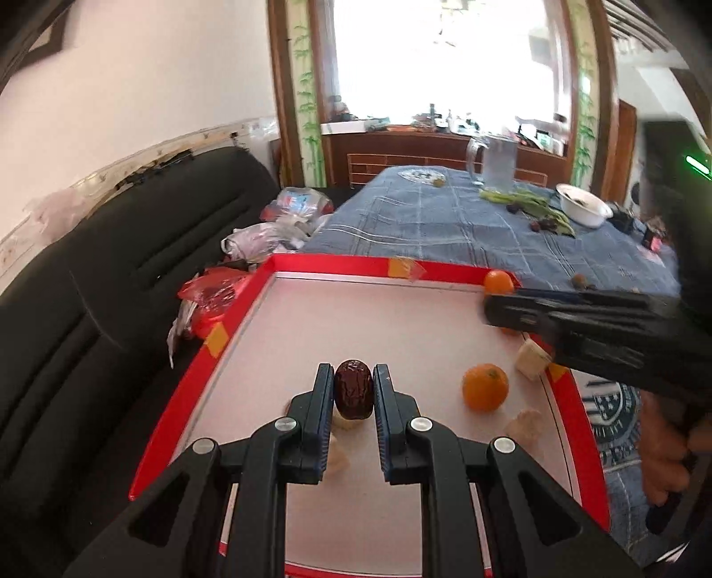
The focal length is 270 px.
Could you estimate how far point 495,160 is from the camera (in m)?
0.480

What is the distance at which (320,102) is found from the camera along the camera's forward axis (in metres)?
1.111

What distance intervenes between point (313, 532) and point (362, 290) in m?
0.215

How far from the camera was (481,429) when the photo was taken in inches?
5.87

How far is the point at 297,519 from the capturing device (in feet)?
0.357

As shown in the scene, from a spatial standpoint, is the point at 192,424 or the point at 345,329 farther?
the point at 345,329

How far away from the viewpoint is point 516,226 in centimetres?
41.1

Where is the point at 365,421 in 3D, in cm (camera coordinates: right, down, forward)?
(0.7, 7.4, 15.8)

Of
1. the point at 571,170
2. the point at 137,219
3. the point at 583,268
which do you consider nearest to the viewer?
the point at 583,268

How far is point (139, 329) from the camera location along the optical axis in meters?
0.593

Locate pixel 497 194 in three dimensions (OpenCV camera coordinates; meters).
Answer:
(0.312, -0.231, 0.503)

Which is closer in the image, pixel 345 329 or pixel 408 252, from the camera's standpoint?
pixel 345 329

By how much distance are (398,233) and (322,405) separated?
0.336 meters

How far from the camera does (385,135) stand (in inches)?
42.85

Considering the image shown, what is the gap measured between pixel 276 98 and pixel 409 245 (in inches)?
53.41

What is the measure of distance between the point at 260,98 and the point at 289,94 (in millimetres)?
258

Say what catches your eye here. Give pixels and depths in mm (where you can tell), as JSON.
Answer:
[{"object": "red-rimmed tray", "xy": [338, 266], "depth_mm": 284}, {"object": "black sofa", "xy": [89, 284]}, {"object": "dark red date", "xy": [353, 395], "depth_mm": 107}]

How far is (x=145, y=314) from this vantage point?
0.620m
